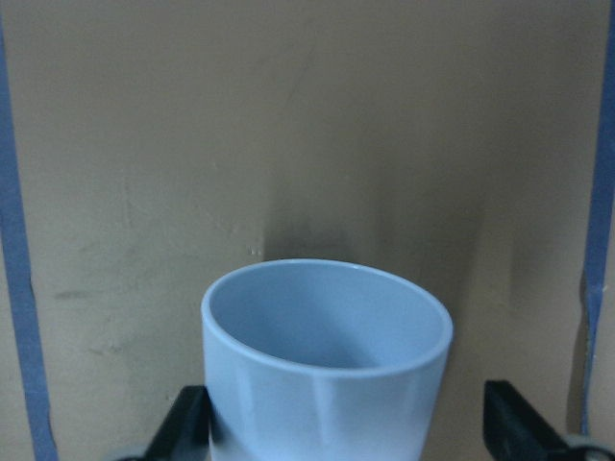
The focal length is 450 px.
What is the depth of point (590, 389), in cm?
20.2
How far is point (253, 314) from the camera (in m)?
0.168
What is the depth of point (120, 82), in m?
0.166
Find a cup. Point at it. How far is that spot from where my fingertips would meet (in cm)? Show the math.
Where the fingertips would meet: pixel (342, 392), depth ≈ 16.0 cm
Cup: pixel (325, 351), depth ≈ 17.8 cm
Ahead = object depth - fingertip depth = 17.8 - 16.0 = 1.8 cm
Right of the fingertips ≈ -0.6 cm
Down from the fingertips ≈ -1.0 cm
Total distance = sqrt(ahead^2 + right^2 + down^2) = sqrt(1.8^2 + (-0.6)^2 + (-1.0)^2) = 2.1 cm
